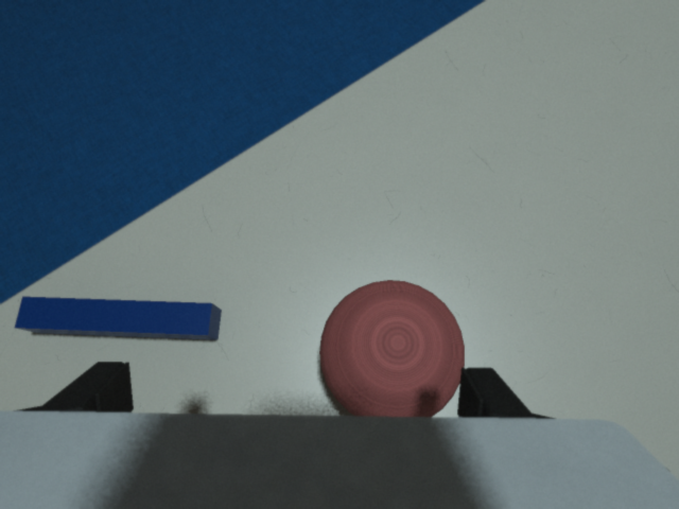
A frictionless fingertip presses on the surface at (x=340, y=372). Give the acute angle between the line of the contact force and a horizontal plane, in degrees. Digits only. 39
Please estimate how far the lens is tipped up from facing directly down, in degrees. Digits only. 18
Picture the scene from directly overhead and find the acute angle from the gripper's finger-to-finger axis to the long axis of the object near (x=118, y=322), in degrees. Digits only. 2
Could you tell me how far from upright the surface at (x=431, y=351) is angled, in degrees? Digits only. 67
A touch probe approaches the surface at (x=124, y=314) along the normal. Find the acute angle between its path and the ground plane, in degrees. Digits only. 90
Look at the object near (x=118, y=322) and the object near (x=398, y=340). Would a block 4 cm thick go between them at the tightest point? Yes
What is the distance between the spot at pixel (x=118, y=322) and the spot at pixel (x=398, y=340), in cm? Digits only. 15
